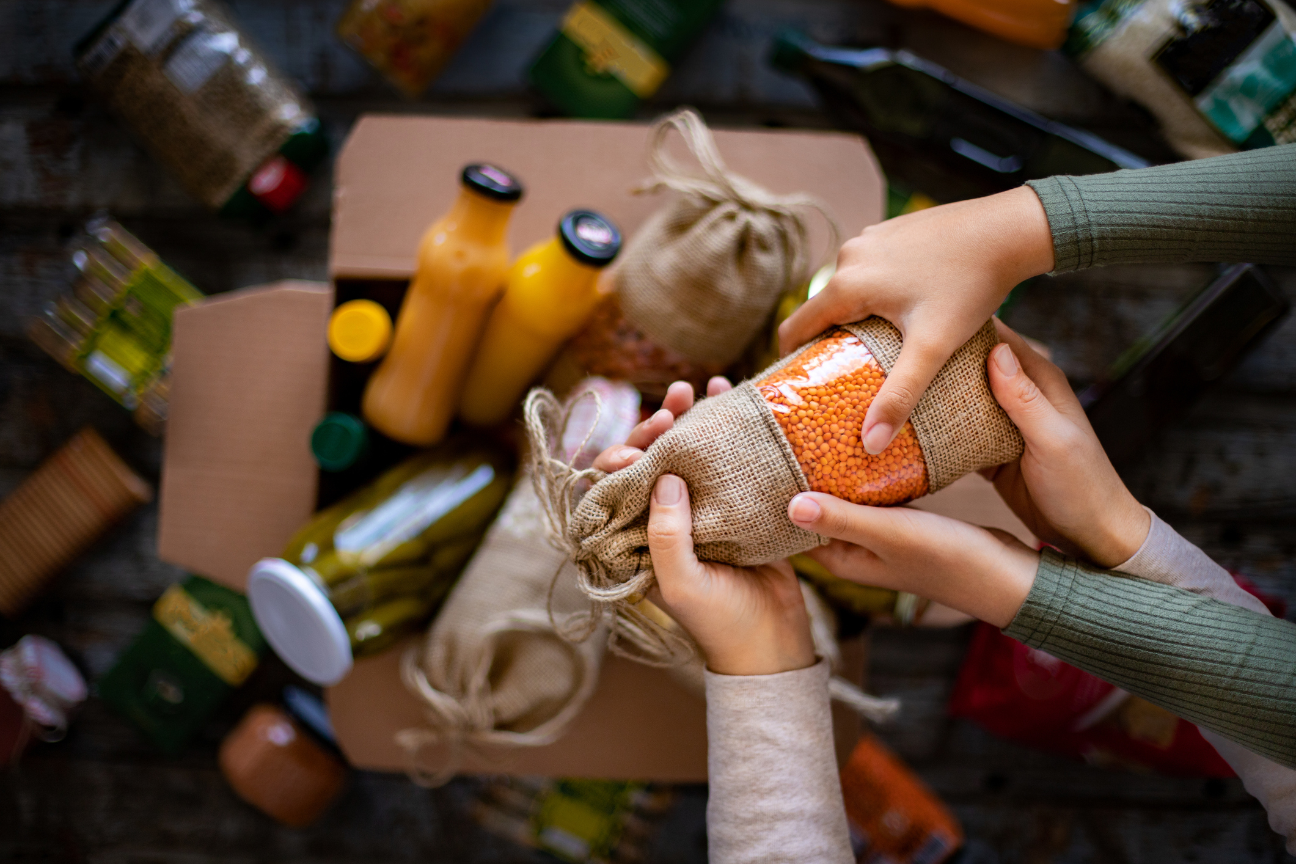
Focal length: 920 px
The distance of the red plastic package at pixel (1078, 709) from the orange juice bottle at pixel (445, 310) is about 529 mm.
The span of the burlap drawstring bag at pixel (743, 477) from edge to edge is 78 mm.
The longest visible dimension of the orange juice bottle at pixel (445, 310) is 172 mm.
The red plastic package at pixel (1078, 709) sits 674 mm from the camera.
